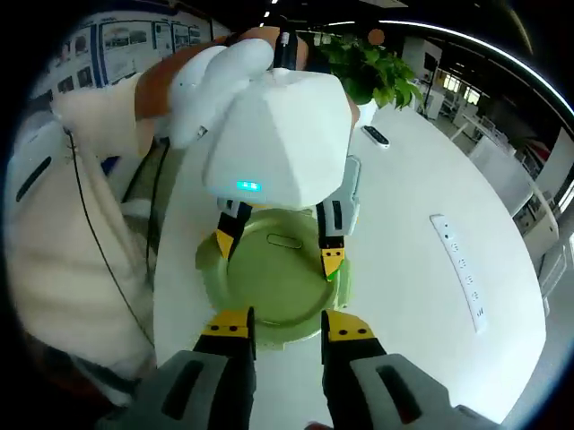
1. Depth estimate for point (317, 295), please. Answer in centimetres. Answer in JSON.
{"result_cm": 19.4}
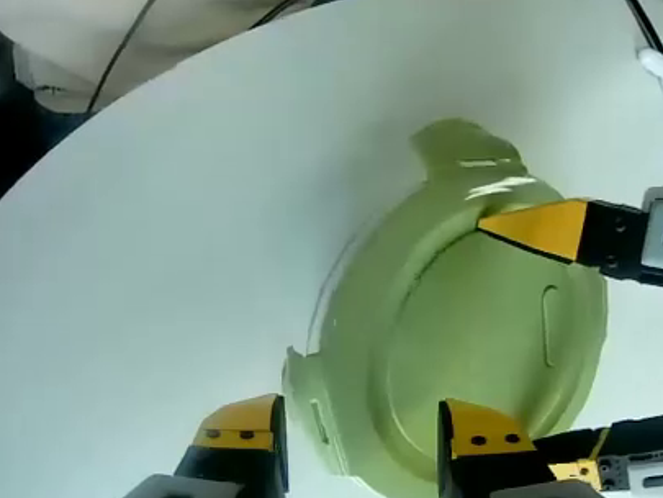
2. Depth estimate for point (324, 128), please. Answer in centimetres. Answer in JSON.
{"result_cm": 19.2}
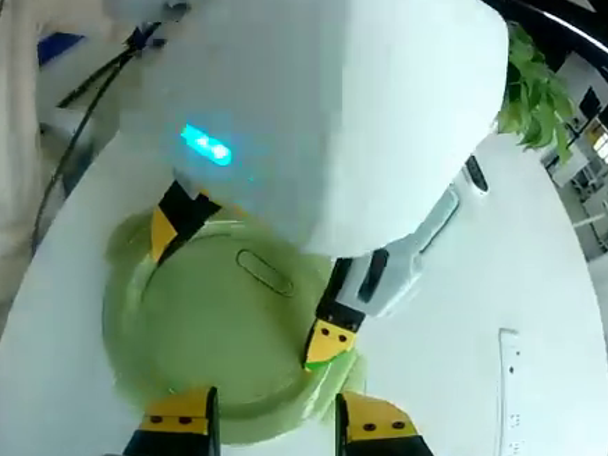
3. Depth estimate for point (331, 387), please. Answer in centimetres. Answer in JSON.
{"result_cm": 16.1}
